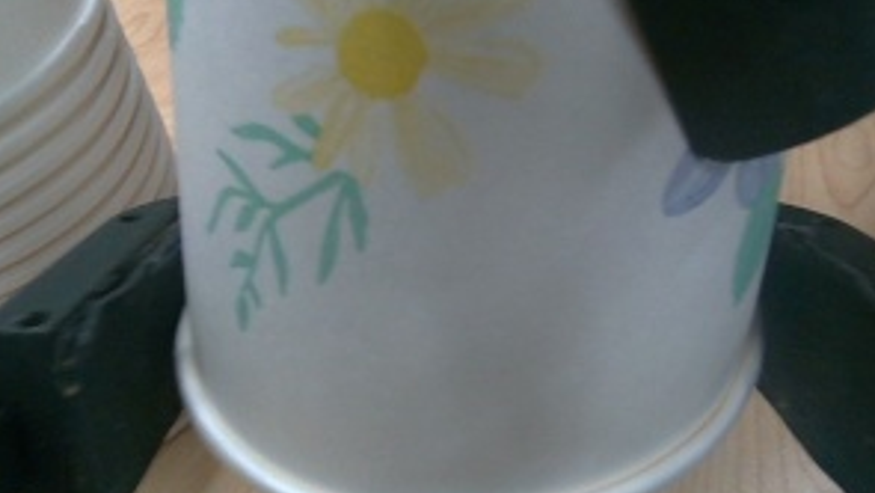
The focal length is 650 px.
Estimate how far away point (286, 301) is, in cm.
6.4
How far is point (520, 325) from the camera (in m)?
0.062
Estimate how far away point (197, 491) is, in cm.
15.2
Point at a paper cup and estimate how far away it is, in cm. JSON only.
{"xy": [476, 253], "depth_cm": 5.9}
